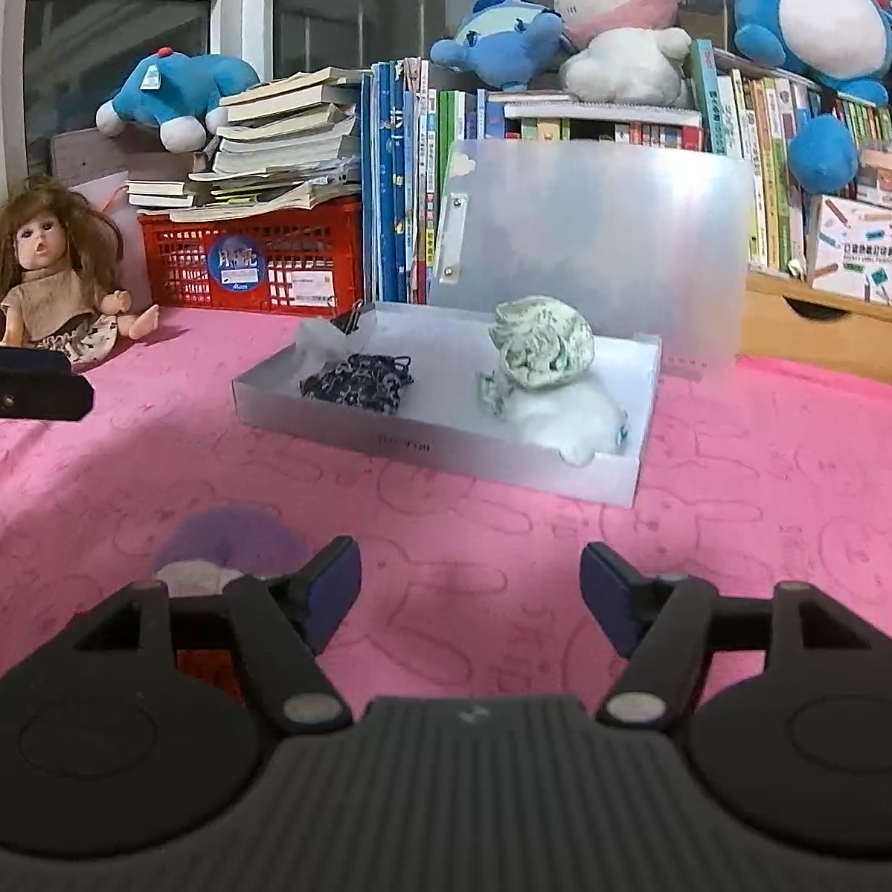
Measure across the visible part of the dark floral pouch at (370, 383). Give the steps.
True span ≈ 7.9 cm
Endpoints: (307, 378), (406, 386)
Span in pixels = √((406 - 307)² + (386 - 378)²) = 99 px
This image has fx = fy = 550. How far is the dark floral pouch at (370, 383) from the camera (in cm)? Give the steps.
Distance = focal length × true span / span in pixels = 550 × 7.9 / 99 = 43.9 cm
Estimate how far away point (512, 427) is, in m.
0.361
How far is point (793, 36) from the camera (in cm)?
41.0
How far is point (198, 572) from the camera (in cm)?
20.4
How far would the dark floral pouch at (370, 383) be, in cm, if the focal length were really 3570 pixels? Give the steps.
Distance = focal length × true span / span in pixels = 3570 × 7.9 / 99 = 284.9 cm
